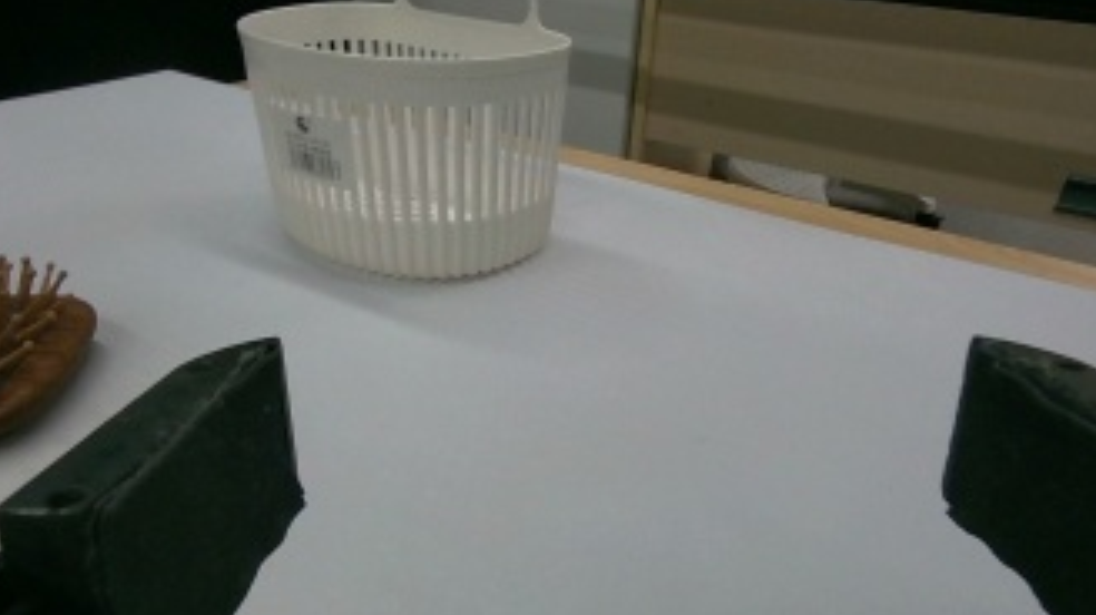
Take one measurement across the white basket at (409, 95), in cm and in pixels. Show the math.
True span ≈ 13.8 cm
Edges: (264, 136), (565, 72)
Apparent span = √((565 − 264)² + (136 − 72)²) = 308 px
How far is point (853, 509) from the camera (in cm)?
22.3
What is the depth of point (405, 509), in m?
0.214
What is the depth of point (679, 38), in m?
1.431
